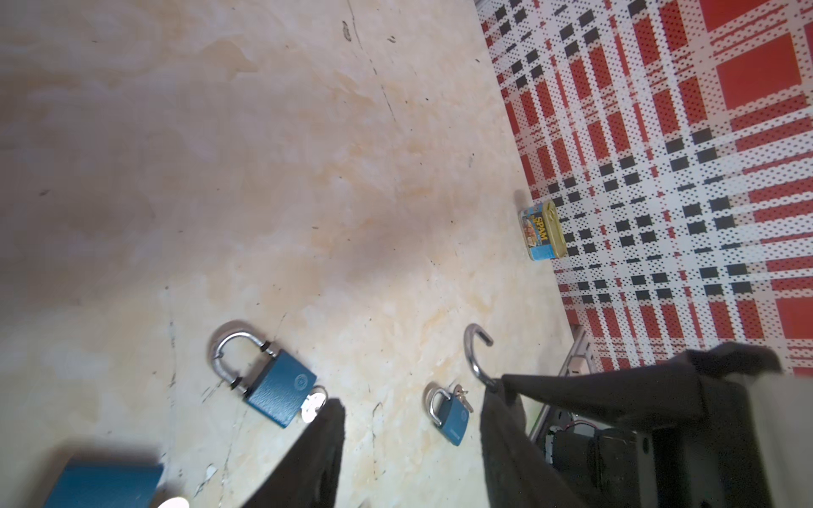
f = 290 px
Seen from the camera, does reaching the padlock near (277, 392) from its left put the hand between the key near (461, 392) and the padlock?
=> no
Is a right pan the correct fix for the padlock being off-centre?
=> no
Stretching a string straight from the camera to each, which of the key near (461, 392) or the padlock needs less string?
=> the padlock
